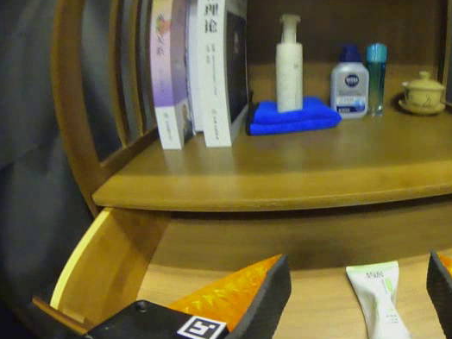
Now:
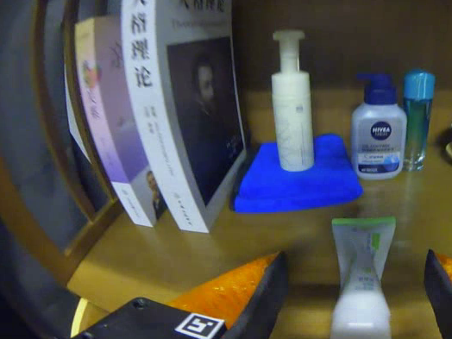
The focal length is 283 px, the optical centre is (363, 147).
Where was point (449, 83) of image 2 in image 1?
[398, 59]
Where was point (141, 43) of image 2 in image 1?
[213, 6]
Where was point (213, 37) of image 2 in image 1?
[240, 15]
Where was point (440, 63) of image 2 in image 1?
[390, 45]
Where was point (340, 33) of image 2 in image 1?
[319, 22]
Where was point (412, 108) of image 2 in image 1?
[372, 69]
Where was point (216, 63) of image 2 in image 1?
[241, 33]
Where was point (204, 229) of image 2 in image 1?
[227, 143]
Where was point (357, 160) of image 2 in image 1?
[335, 102]
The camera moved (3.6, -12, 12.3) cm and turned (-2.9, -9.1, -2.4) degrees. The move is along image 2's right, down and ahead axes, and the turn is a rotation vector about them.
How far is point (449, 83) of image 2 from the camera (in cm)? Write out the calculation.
Same point in image 1: (398, 59)
Lens distortion: too large to triangulate
Depth by eye ~ 40.5 cm
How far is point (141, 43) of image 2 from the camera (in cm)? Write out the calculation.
Same point in image 1: (213, 6)
Lens distortion: too large to triangulate
Depth by eye ~ 14.5 cm
